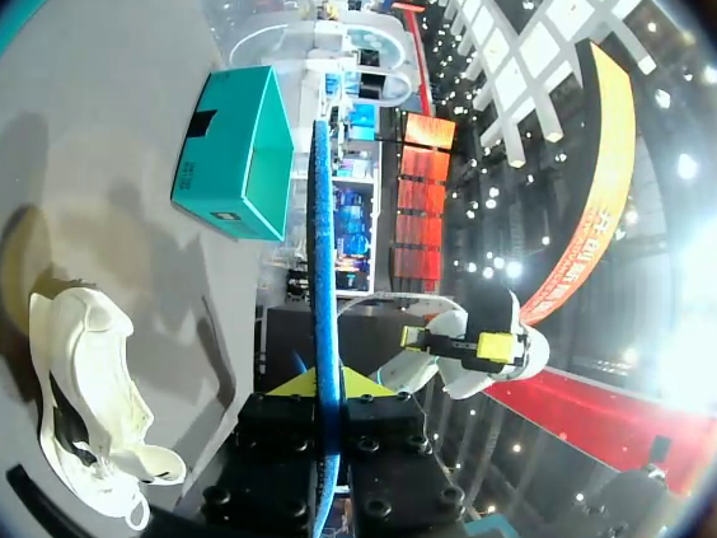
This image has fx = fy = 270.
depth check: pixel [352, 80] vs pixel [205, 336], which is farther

Pixel [352, 80] is the farther one.

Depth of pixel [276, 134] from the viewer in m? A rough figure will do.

Looks like 0.7 m.

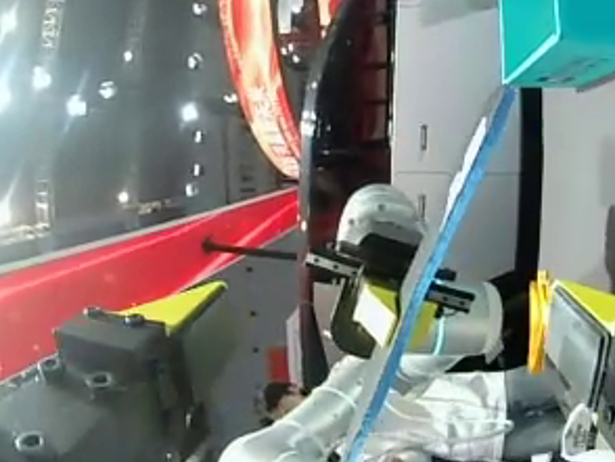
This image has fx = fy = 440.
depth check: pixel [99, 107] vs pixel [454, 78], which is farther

Pixel [99, 107] is the farther one.

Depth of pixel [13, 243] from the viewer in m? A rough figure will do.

Looks like 4.9 m.

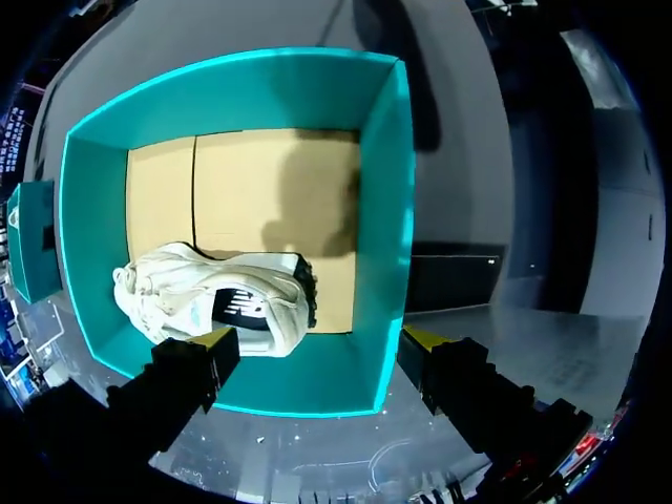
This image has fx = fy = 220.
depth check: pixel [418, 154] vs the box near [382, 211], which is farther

Pixel [418, 154] is the farther one.

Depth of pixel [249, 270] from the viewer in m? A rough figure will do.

Looks like 0.2 m.

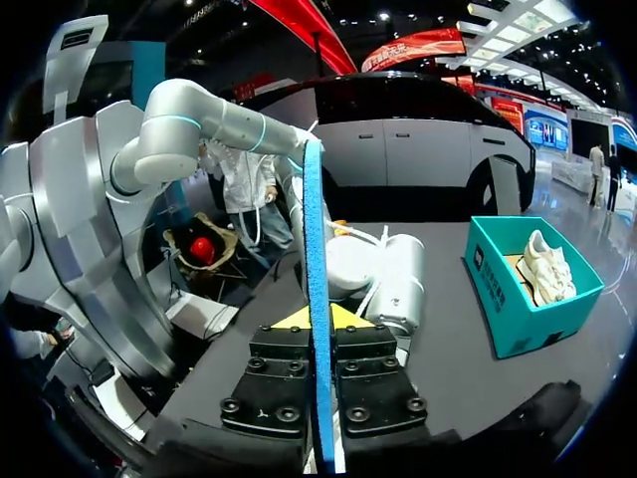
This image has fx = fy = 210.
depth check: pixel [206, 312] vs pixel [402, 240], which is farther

Pixel [206, 312] is the farther one.

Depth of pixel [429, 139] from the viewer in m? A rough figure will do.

Looks like 2.0 m.

